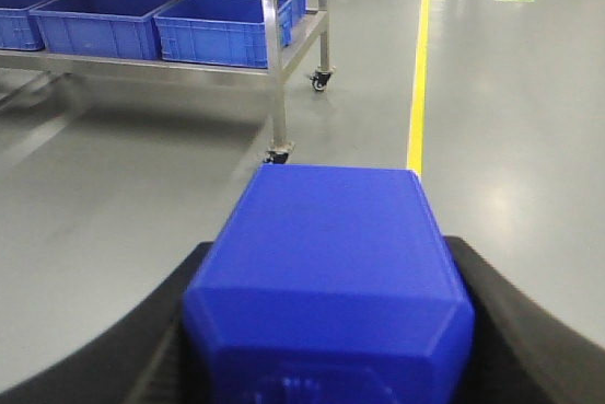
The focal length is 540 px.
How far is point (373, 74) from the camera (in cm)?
277.3
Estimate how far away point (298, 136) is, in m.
2.229
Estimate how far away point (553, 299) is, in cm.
145.7
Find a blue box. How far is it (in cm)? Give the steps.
Position in the image: (325, 301)
Endpoints: (185, 295), (466, 295)
Apparent size = 466 − 185 = 281 px
Real size ≈ 4.4 cm
Distance = focal length × real size ÷ apparent size = 540 × 4.4 ÷ 281 = 8.5 cm
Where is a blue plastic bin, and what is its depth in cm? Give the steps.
Position in the image: (219, 30)
Endpoints: (156, 26), (264, 32)
Apparent size = √((264 − 156)² + (32 − 26)²) = 108 px
Real size ≈ 38.8 cm
Distance = focal length × real size ÷ apparent size = 540 × 38.8 ÷ 108 = 194.0 cm
